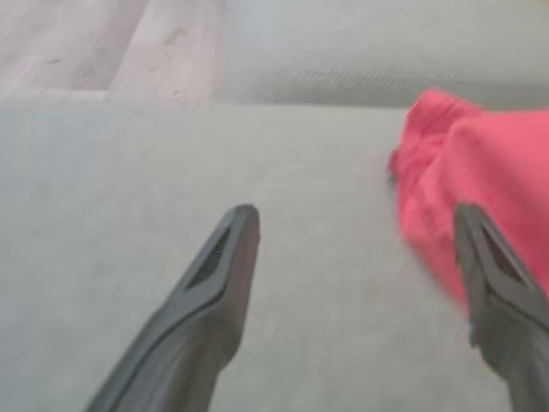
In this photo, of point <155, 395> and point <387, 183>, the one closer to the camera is point <155, 395>.
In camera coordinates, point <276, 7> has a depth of 61 centimeters.
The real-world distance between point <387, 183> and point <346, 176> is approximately 2 centimeters.
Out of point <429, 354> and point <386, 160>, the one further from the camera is point <386, 160>.
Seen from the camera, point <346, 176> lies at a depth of 25 centimeters.
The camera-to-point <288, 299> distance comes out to 18 centimeters.
